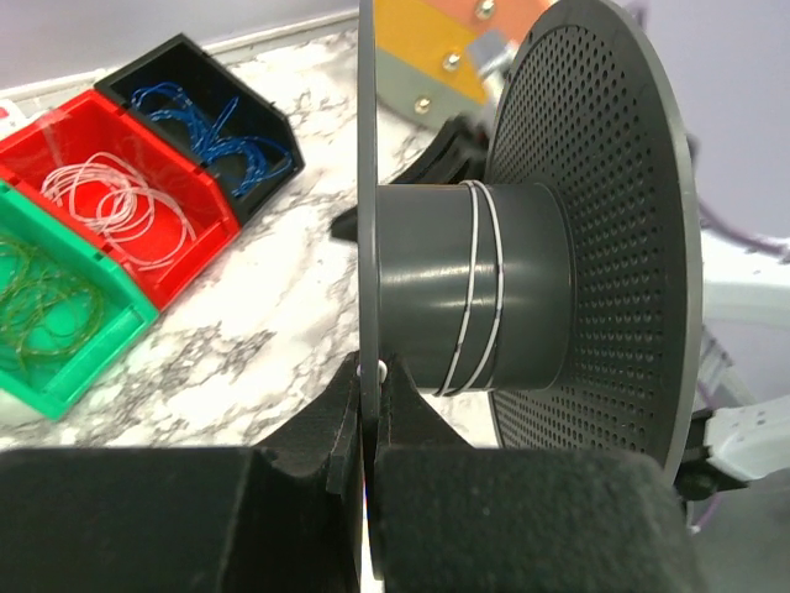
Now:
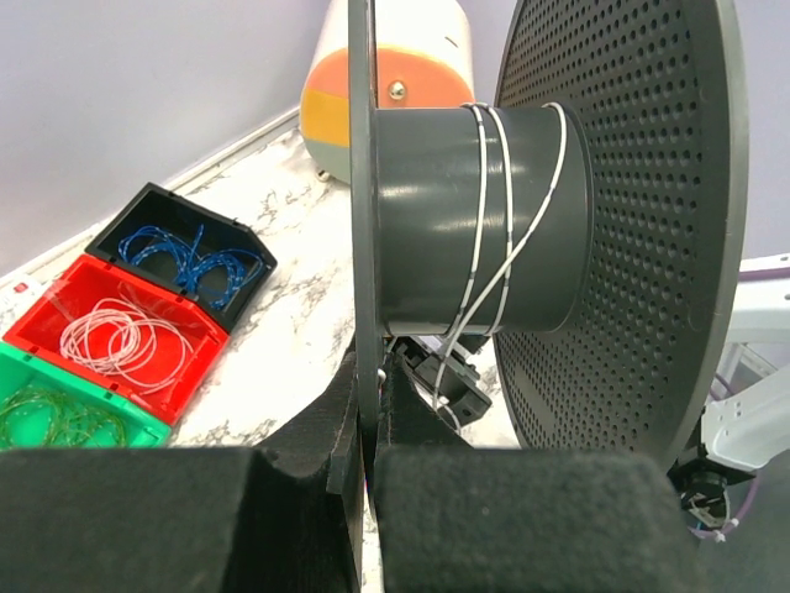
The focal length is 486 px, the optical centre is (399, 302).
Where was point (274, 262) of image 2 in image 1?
[302, 164]
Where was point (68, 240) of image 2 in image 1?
[65, 77]
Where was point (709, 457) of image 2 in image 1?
[710, 460]
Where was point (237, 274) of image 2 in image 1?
[258, 167]
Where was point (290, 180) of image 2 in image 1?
[328, 86]
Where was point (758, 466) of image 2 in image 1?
[757, 477]
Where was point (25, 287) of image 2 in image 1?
[5, 114]
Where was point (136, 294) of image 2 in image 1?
[143, 155]
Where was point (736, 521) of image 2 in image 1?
[697, 528]
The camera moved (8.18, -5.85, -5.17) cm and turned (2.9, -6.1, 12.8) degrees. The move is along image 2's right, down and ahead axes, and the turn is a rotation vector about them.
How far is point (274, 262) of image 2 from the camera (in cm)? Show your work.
Match in image 1: (302, 164)
Lens distortion: small
Without the rotation = (302, 164) rotated by (-2.9, 6.1, -12.8) degrees = (331, 211)
Parallax in x = 331 − 274 = 57 px
Pixels from centre = 331 − 399 = -68 px
Depth = (focal length × move right − pixels from centre × move ahead) ÷ parallax = (486 × 8.18 − (-68) × (-5.17)) ÷ 57 = (3975.48 − 351.56) ÷ 57 = 3623.92 ÷ 57 = 63.6 cm
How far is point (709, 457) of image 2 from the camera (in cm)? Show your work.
Match in image 1: (710, 460)
Lens distortion: small
Without the rotation = (710, 460) rotated by (-2.9, 6.1, -12.8) degrees = (828, 415)
Parallax in x = 828 − 709 = 119 px
Pixels from centre = 828 − 399 = 429 px
Depth = (focal length × move right − pixels from centre × move ahead) ÷ parallax = (486 × 8.18 − 429 × (-5.17)) ÷ 119 = (3975.48 − (-2217.93)) ÷ 119 = 6193.41 ÷ 119 = 52.0 cm
